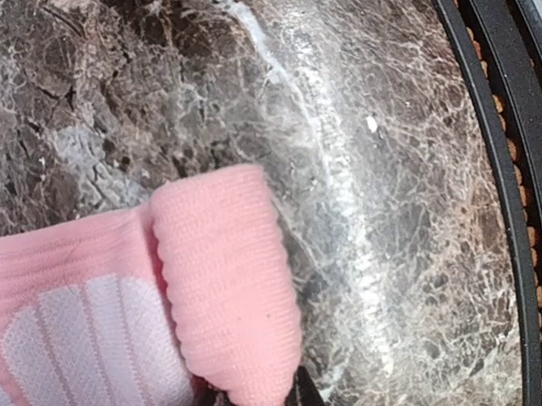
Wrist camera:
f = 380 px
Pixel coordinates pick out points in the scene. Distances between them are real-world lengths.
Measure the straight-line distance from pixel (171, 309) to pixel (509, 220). 11.4 cm
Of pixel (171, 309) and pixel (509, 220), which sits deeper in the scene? Pixel (509, 220)
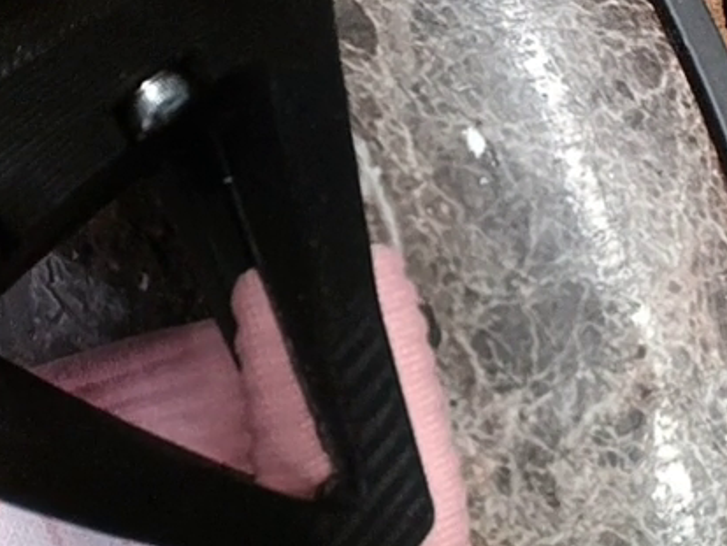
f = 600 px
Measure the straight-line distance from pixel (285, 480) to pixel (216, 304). 2.5 cm
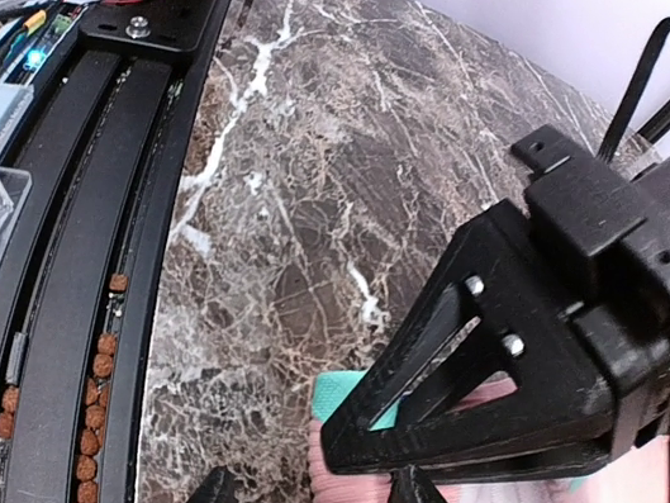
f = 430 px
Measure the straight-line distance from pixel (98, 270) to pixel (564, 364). 14.4 cm
